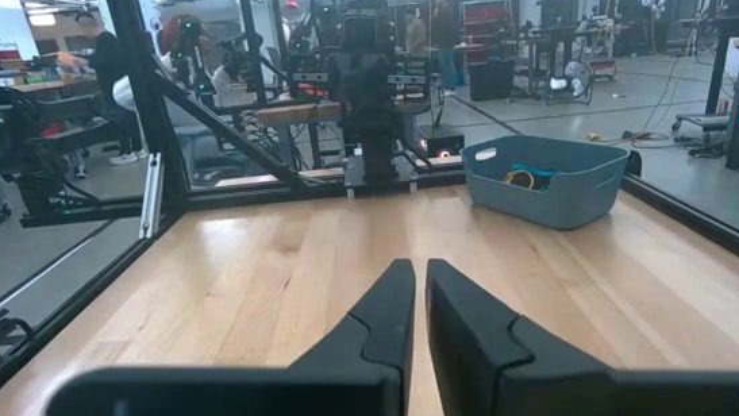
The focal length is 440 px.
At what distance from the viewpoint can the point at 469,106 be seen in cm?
401.9

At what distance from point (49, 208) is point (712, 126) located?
3704 millimetres

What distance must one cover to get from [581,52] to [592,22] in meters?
0.262

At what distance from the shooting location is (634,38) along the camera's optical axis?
392.3cm

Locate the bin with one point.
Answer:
(546, 178)

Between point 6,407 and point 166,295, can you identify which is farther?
point 166,295

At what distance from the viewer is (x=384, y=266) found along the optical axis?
0.509m

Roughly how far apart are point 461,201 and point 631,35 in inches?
165.93

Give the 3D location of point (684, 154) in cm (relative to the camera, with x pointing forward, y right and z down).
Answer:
(289.9, 211.0, -35.7)

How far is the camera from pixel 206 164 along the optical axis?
0.846 m

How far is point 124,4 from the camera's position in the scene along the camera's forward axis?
0.651 metres

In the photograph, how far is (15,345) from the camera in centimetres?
42.5

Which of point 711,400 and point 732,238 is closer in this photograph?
point 711,400

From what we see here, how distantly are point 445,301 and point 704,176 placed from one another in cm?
302.1

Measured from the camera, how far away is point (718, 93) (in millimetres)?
2978

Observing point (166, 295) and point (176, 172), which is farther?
point (176, 172)

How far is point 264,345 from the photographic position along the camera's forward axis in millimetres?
394

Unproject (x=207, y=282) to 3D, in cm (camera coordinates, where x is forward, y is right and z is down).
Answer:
(51.9, -19.2, 8.9)
